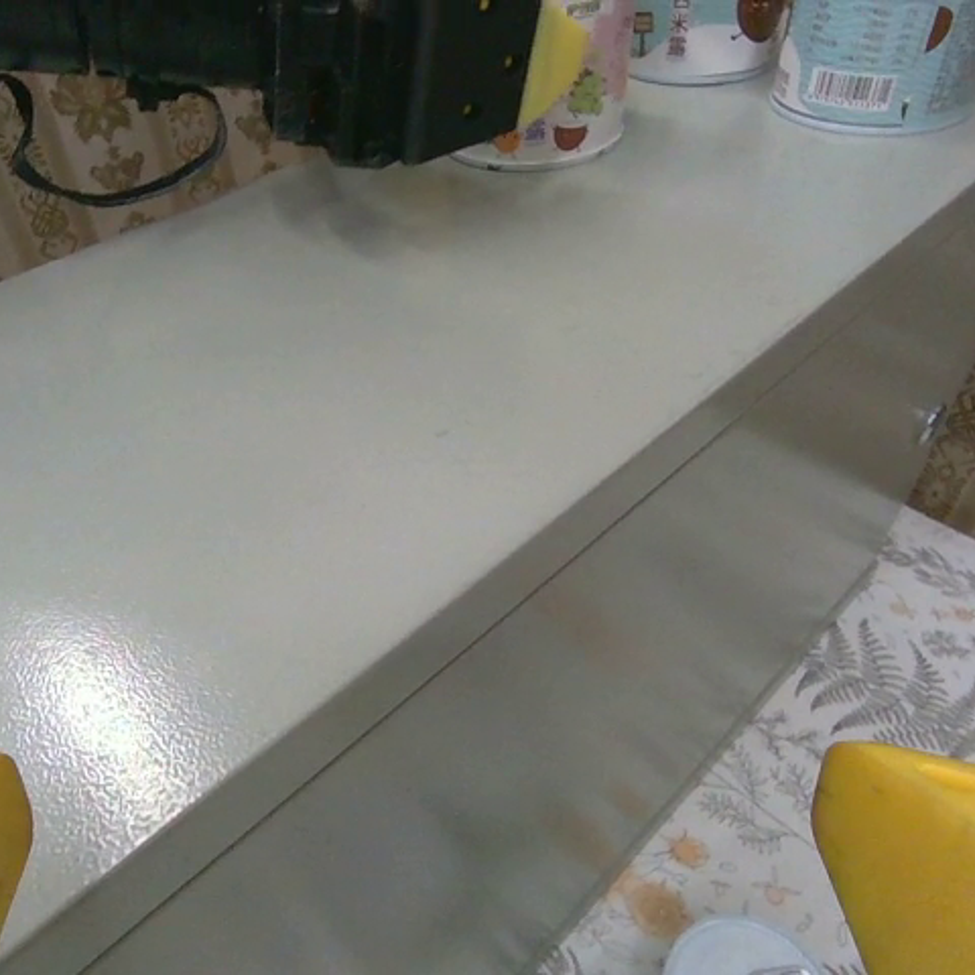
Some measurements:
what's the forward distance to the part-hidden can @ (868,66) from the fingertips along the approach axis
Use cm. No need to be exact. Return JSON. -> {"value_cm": 25}
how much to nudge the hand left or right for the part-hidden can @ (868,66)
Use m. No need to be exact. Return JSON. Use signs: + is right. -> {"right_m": 0.17}
